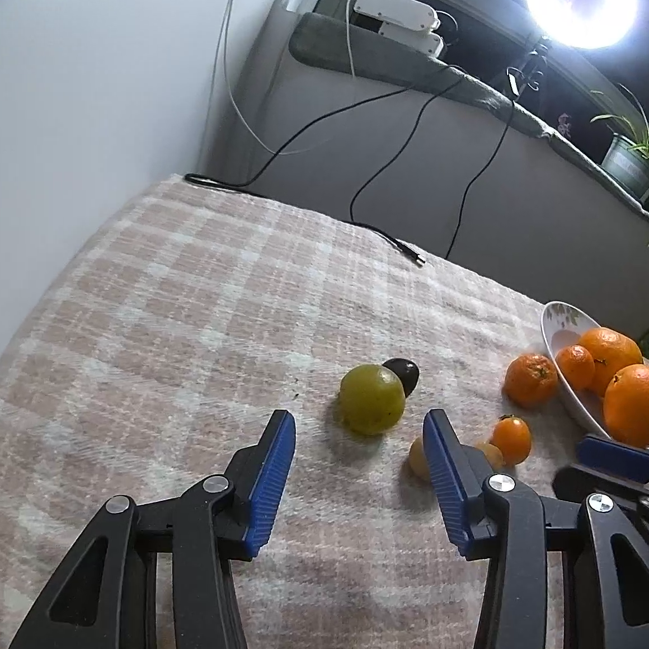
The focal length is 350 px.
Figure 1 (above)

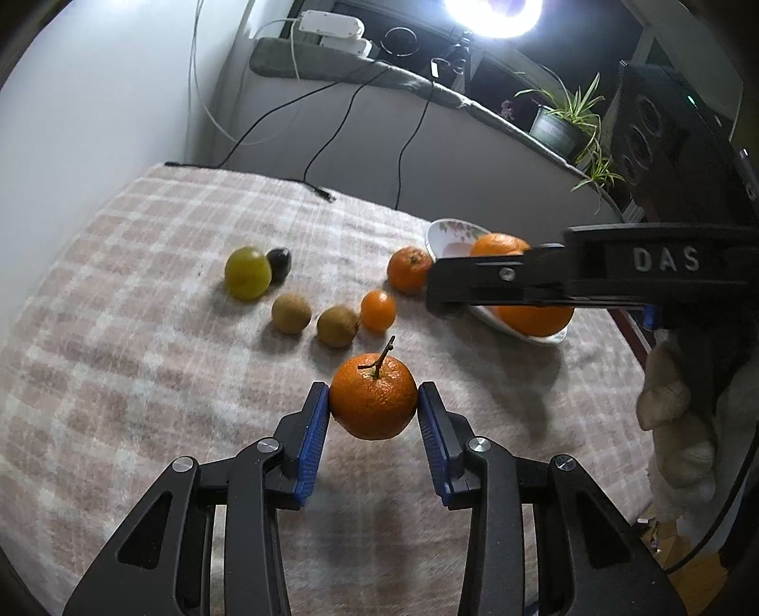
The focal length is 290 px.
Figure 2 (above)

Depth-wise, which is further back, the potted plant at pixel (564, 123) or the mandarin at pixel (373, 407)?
potted plant
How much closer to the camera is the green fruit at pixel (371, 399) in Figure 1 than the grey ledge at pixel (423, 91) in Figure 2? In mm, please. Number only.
279
